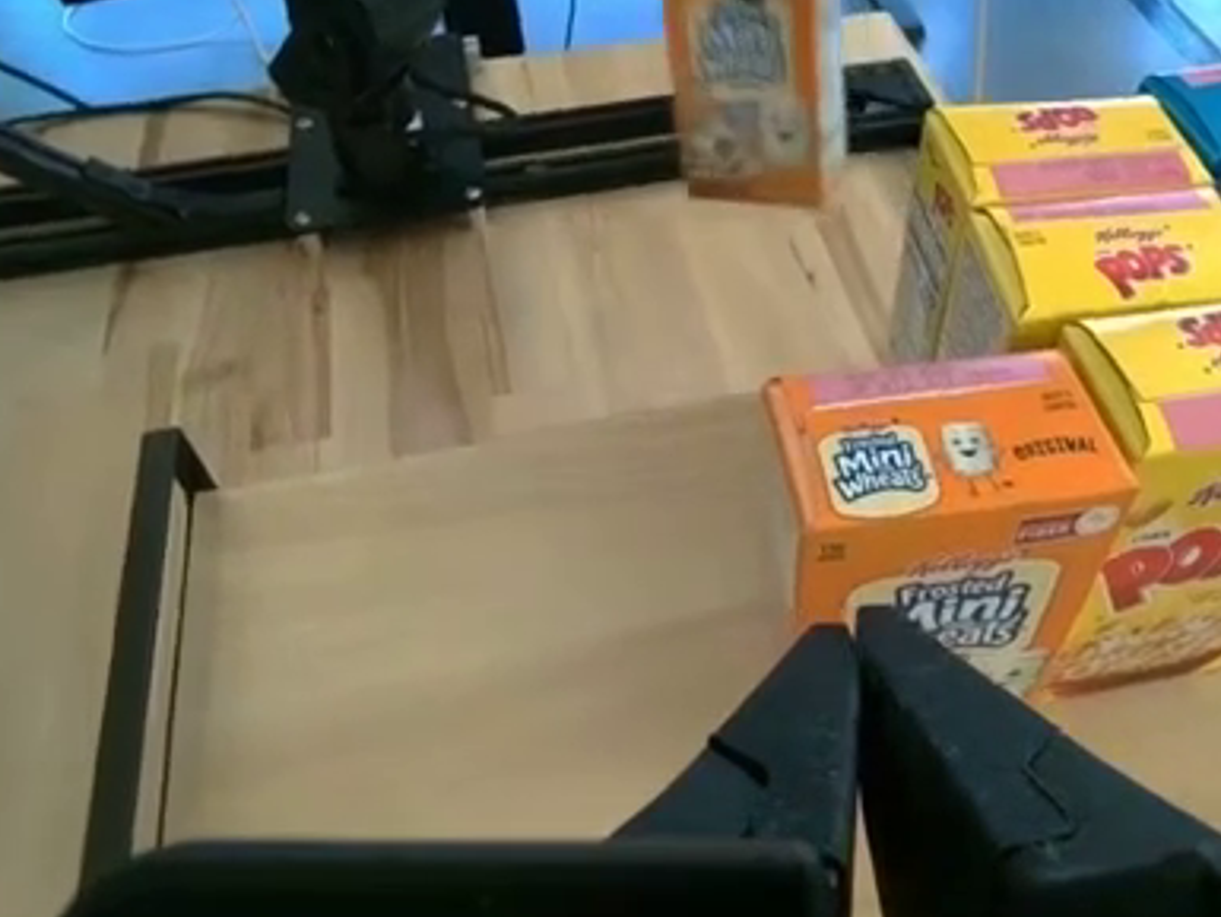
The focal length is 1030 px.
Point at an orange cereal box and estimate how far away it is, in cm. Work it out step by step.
Pixel: (756, 61)
Edge pixels: (670, 60), (838, 54)
Size in the image = √((838 - 670)² + (60 - 54)²) = 168 px
True size ≈ 7.9 cm
Depth = focal length · true size / size in the image = 1030 · 7.9 / 168 = 48.4 cm
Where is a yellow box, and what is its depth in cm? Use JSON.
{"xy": [1060, 264], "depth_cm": 25.5}
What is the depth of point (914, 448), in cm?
21.6
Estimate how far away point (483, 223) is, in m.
0.683
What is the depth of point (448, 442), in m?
0.565
